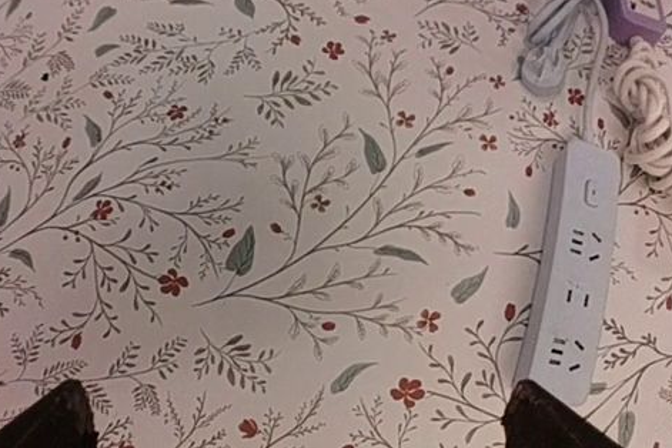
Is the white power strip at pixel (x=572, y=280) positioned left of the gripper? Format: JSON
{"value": false}

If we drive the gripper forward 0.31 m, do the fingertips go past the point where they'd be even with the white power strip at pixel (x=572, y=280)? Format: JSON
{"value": true}

